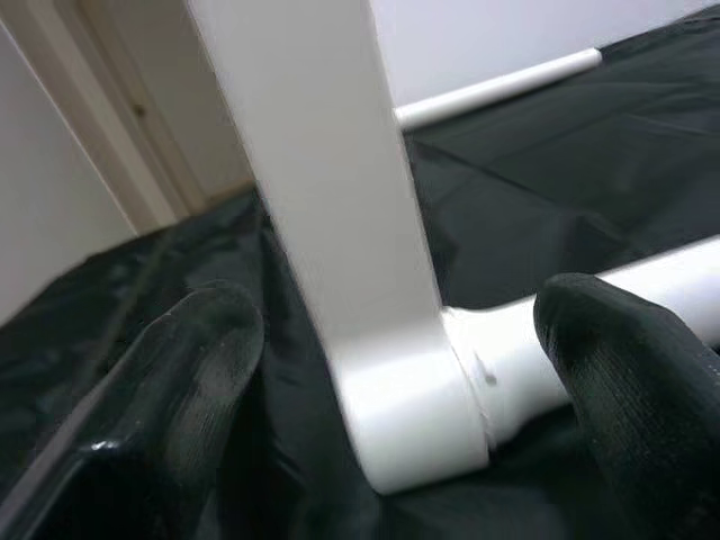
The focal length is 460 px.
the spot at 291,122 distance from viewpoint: 5 in.
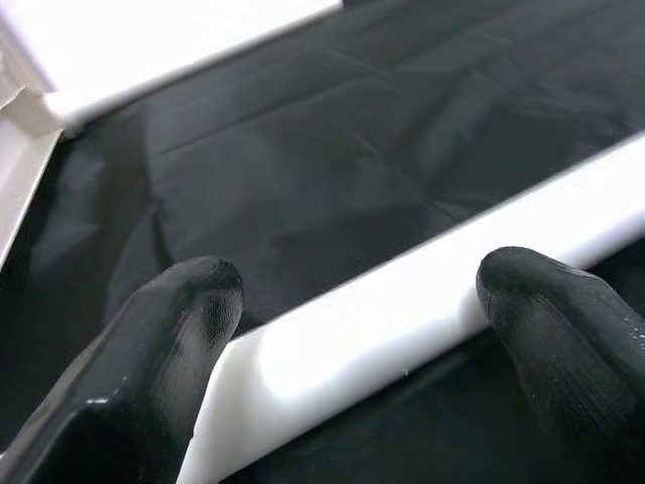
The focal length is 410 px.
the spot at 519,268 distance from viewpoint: 3 in.
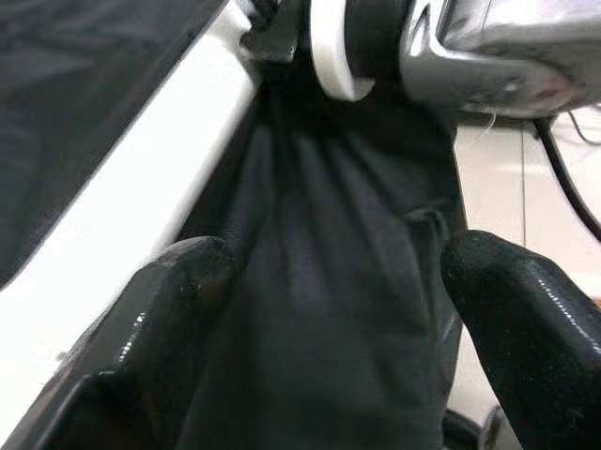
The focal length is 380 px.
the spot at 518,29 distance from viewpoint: 4 in.
